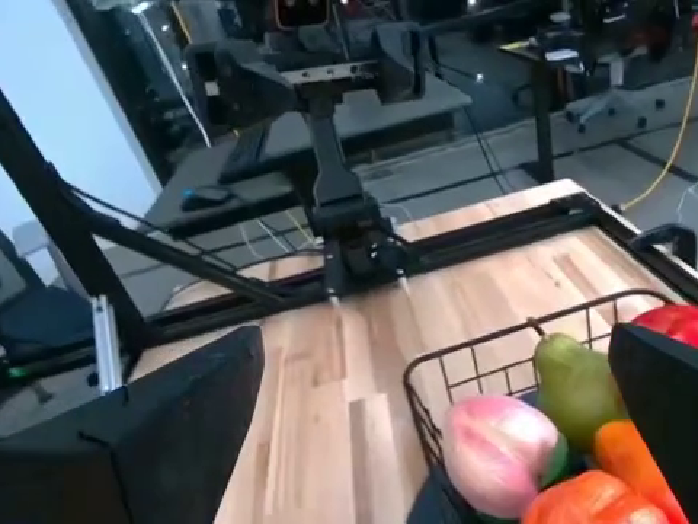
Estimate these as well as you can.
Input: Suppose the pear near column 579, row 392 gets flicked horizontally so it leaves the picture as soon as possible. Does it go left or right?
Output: Right.
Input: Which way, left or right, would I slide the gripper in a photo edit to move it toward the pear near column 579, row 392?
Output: Right.
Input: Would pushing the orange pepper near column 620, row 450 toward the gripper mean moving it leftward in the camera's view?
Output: Yes.
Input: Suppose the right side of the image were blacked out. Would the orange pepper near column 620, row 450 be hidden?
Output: Yes.
